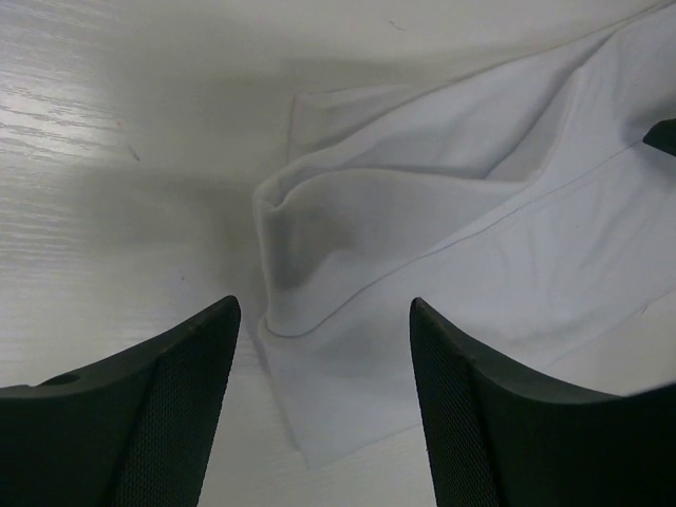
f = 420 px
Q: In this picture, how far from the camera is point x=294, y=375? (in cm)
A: 21.0cm
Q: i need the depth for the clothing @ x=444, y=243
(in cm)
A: 22.1cm
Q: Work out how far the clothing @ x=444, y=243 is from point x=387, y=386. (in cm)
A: 8.7cm
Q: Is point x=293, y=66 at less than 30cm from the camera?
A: yes
